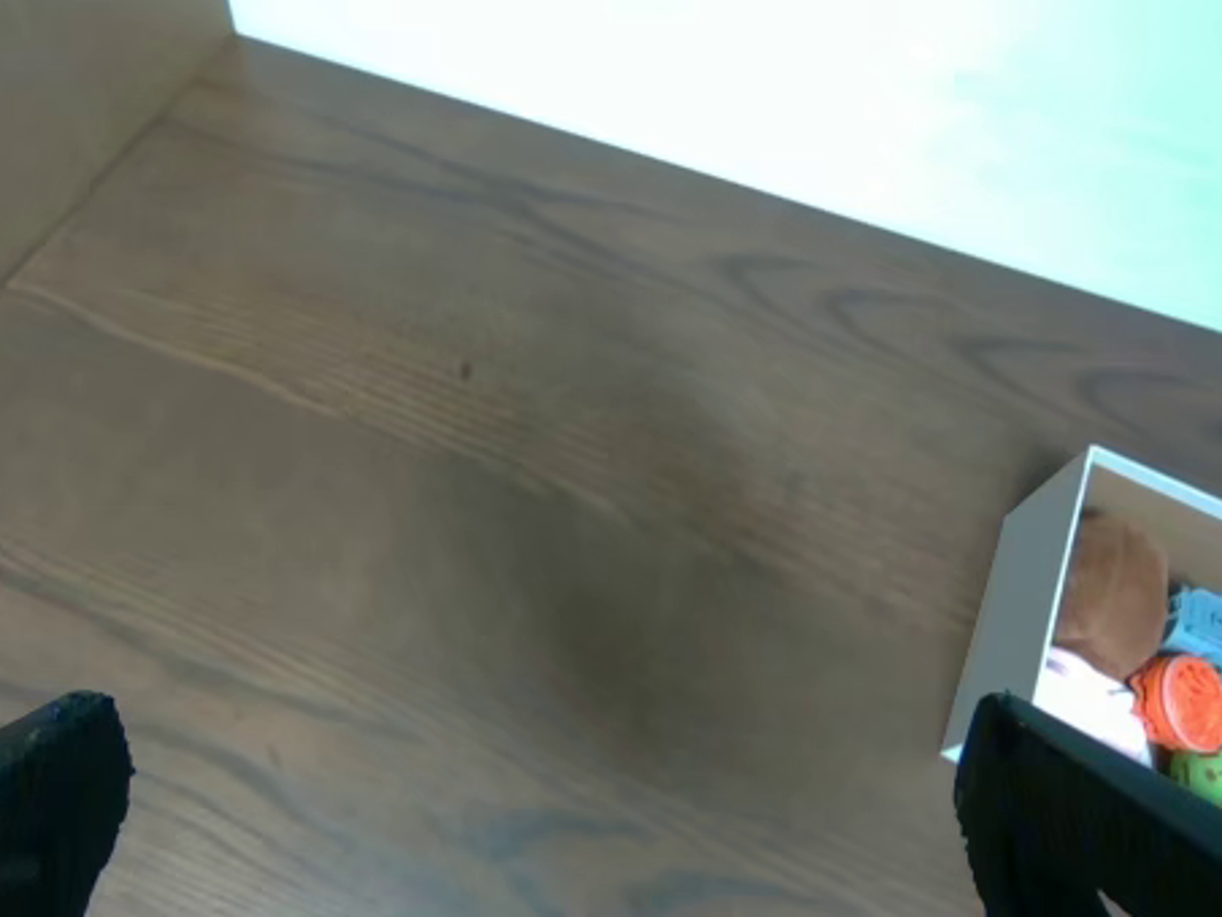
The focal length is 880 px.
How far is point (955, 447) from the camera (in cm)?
64.3
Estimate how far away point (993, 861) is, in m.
0.092
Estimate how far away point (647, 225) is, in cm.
74.1
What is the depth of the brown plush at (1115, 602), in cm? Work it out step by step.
Actual size ≈ 8.8 cm
Opposite edges: (1100, 670), (1133, 525)
Size in the image = √((1133 − 1100)² + (670 − 525)²) = 149 px
Distance from the camera = focal length × actual size ÷ size in the image = 880 × 8.8 ÷ 149 = 52.0 cm
